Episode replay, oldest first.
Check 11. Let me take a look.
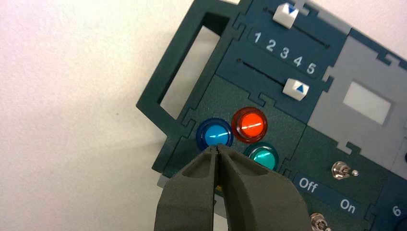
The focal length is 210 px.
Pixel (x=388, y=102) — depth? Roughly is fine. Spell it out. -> Twenty-one centimetres
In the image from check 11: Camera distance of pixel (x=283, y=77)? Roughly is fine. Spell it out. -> Nineteen centimetres
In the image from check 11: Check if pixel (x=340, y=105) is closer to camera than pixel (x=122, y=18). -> Yep
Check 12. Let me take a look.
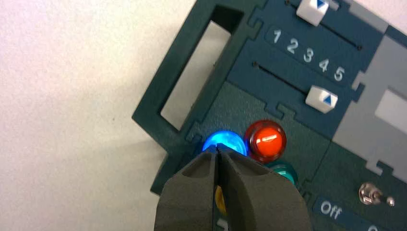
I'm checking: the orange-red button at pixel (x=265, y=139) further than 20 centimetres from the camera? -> Nope
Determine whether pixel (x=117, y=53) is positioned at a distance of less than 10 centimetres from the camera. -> Nope
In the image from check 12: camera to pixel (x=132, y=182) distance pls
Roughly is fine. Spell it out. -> Twenty-three centimetres
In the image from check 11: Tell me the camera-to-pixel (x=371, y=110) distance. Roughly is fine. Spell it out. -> Twenty centimetres
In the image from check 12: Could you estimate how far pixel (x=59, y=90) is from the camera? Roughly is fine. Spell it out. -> Twenty-two centimetres
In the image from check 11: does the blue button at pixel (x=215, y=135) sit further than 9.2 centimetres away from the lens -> Yep
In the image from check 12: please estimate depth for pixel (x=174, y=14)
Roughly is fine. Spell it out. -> Twenty-four centimetres
